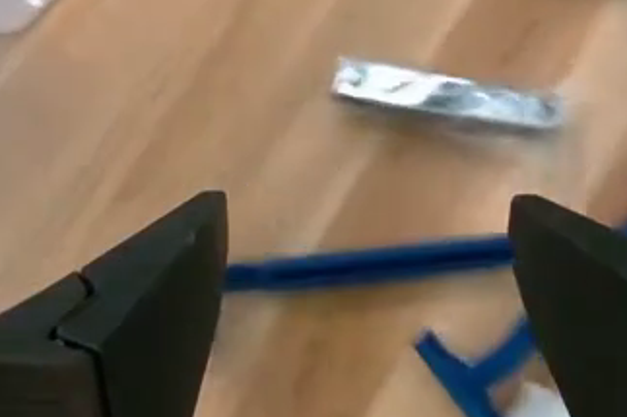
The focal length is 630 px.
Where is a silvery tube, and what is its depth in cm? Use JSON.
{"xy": [447, 99], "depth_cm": 21.8}
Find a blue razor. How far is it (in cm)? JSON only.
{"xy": [365, 266], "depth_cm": 20.6}
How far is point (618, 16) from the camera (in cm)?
23.6
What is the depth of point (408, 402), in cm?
19.9
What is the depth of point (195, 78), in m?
0.24
